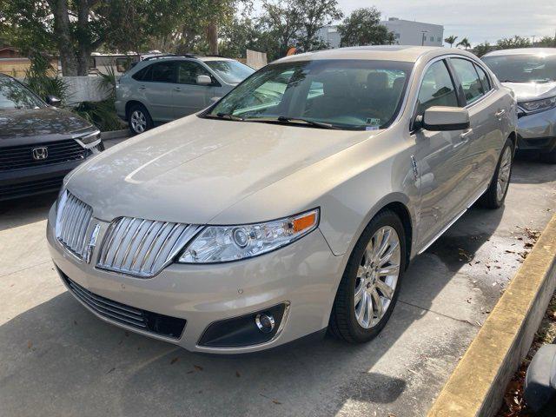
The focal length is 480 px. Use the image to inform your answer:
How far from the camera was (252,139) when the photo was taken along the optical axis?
3096mm

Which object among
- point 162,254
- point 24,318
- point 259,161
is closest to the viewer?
point 162,254

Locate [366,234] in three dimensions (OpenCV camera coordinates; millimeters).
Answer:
(467, 136, 2553)

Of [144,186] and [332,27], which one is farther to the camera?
[332,27]

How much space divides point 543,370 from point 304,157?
151 centimetres

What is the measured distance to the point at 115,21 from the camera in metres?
13.9

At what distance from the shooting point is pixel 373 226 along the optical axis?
8.55 ft

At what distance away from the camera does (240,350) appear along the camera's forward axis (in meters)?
2.27

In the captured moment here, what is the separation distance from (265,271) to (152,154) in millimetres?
1266

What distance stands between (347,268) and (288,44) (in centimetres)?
4302

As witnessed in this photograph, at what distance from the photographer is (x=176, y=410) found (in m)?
2.35

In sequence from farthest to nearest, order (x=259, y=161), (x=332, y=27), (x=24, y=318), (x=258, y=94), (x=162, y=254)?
1. (x=332, y=27)
2. (x=258, y=94)
3. (x=24, y=318)
4. (x=259, y=161)
5. (x=162, y=254)

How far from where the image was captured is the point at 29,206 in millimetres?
5586

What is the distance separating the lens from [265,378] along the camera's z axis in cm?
257

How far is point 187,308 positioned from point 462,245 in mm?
2925

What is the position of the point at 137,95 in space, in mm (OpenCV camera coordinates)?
(-2844, -2298, 9773)

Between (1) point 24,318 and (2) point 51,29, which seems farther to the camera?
(2) point 51,29

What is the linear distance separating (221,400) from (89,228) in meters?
1.11

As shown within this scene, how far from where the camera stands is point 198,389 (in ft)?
8.16

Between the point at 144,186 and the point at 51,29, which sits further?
the point at 51,29

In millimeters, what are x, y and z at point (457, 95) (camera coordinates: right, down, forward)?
(1468, -928, 3945)

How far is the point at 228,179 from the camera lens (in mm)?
2492

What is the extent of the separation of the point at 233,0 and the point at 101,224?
16.0 metres
